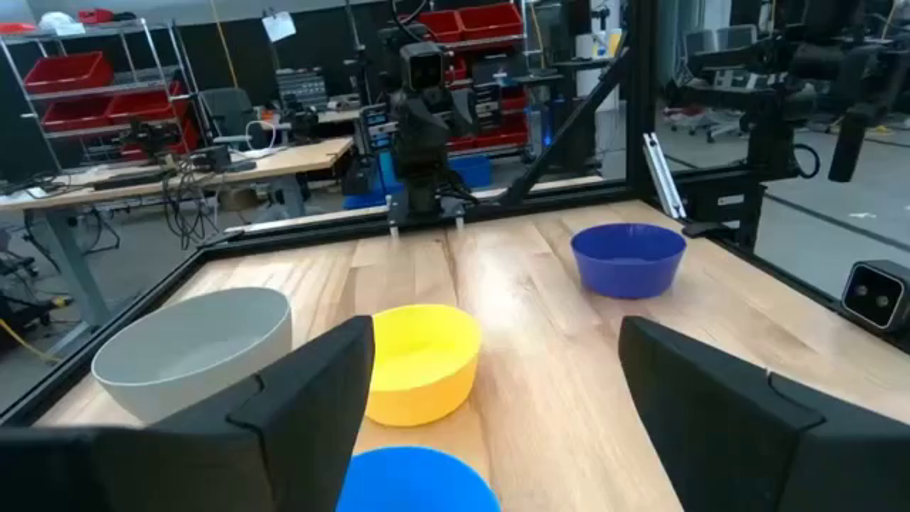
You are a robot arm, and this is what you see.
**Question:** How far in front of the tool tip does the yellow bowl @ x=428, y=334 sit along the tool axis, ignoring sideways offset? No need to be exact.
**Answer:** 11 in.

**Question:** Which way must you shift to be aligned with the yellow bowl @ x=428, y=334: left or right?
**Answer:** Left.

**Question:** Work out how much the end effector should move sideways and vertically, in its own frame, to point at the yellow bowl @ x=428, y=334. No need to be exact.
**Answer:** 2 in to the left / 6 in down.

